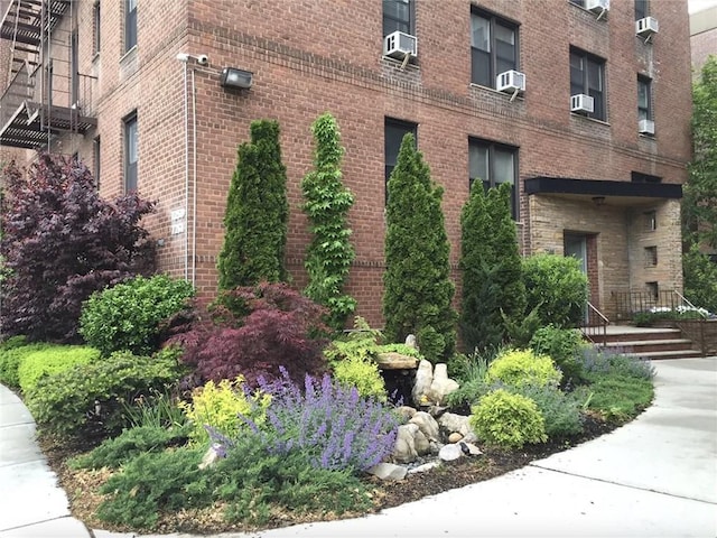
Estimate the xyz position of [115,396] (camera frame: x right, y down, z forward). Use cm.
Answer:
(-236, 124, 566)

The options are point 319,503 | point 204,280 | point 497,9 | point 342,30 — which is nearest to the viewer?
point 319,503

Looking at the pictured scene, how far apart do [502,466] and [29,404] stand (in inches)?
180

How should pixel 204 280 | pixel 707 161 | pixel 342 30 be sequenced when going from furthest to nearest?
pixel 707 161
pixel 342 30
pixel 204 280

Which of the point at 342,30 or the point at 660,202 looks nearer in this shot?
the point at 342,30

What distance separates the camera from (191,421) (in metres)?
5.36

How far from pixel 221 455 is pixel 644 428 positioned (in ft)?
15.0

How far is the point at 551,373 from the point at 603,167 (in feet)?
29.5

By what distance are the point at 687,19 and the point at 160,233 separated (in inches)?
679

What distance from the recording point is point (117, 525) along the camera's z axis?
3.81 m

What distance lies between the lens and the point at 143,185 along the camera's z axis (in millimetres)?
9297

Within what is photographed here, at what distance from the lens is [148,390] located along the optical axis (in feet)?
19.7

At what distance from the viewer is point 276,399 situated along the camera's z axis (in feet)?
17.5

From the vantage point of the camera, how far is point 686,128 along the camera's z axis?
17203mm

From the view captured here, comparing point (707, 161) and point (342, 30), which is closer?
point (342, 30)

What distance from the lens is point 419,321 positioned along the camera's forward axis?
851 cm

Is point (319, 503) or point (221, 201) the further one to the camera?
point (221, 201)

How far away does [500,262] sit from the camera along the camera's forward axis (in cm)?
999

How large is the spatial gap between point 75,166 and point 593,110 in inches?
458

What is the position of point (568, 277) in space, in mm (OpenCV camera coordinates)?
(3843, 154, 10617)

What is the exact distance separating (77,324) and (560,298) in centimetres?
812

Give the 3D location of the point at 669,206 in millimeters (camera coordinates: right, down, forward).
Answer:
(7562, -1512, 14117)

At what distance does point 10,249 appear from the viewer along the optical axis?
891 cm
